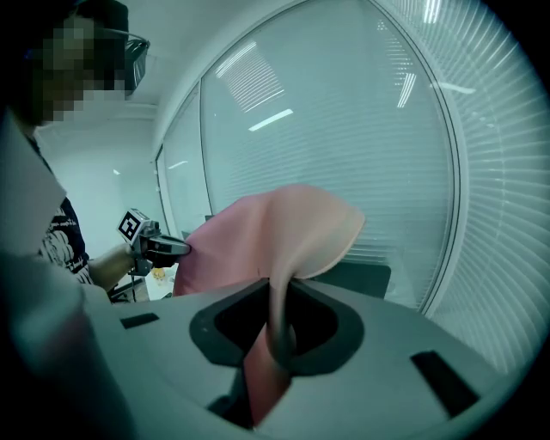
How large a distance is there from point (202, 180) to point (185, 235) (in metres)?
0.862

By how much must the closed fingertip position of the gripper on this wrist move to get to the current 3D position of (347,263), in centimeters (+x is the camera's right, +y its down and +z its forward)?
(25.1, 11.0, 29.9)

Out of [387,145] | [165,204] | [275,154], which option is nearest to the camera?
[387,145]

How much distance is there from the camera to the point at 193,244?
273 mm

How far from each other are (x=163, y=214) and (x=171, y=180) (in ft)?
3.650

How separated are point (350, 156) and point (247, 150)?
18.07 inches

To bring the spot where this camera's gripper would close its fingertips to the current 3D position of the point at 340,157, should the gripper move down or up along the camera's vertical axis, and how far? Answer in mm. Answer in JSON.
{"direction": "up", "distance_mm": 249}

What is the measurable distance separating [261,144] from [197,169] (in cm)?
68.1

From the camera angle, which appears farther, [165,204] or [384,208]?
[165,204]

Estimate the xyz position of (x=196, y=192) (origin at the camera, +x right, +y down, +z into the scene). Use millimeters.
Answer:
(-691, -210, 991)

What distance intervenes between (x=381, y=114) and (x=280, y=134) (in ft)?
1.225

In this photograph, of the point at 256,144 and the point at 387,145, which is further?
the point at 256,144

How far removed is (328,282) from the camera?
1.509ft

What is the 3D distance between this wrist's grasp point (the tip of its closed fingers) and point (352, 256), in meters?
0.451

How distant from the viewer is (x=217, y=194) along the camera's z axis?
2.670 ft

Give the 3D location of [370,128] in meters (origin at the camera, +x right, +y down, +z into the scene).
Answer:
(0.291, -0.276, 0.306)

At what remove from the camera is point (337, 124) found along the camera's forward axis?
1.174 ft

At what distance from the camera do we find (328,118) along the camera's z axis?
366 mm

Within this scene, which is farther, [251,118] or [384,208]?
[251,118]

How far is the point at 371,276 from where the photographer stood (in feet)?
1.190

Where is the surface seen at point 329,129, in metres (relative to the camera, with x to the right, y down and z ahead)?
(0.177, -0.298, 0.377)

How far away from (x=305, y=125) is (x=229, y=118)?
1.585 ft

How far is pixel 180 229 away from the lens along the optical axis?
1.568m

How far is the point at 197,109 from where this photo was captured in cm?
77.6

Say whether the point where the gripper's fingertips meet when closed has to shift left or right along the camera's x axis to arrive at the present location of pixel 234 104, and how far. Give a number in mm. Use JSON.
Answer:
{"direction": "left", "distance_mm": 234}

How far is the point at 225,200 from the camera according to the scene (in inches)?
30.67

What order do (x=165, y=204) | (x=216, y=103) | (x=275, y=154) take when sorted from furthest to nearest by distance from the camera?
(x=165, y=204), (x=216, y=103), (x=275, y=154)
